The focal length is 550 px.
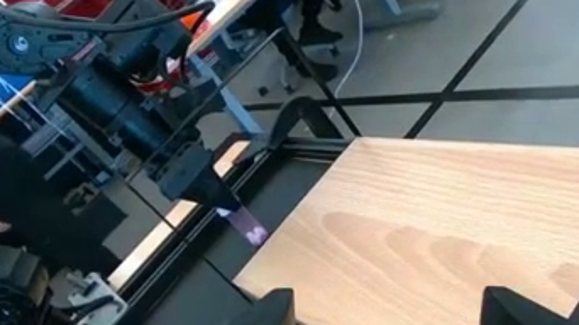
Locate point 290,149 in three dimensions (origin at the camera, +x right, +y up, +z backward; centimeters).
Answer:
(0.3, 1.5, -73.0)

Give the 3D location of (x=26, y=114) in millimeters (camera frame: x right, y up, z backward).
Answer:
(-1722, 307, -3783)

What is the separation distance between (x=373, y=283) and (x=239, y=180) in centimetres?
38.9

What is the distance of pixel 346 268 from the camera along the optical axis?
1.377ft

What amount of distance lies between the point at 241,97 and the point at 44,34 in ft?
10.91

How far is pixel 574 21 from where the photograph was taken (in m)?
2.19

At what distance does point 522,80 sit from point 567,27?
0.32 m

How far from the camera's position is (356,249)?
16.86 inches

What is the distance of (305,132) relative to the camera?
0.77 meters

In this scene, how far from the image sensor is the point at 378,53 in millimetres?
3236

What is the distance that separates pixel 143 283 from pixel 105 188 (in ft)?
11.26

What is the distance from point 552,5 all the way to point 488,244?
241.9cm

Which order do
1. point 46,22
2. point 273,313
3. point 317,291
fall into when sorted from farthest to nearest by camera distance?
point 46,22
point 317,291
point 273,313

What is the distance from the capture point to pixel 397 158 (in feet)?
1.60

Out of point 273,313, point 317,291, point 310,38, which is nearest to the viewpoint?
point 273,313

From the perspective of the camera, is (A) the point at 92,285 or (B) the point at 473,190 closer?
(B) the point at 473,190

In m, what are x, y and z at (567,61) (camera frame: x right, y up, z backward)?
(1.050, 0.380, -2.014)

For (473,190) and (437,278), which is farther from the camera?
(473,190)

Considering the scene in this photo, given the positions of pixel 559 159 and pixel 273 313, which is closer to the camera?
pixel 273 313

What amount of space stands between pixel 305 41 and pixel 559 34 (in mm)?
1776

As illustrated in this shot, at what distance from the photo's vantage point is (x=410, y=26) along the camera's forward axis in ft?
10.59

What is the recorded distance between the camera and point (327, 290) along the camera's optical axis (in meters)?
0.41

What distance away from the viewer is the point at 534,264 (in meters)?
0.31
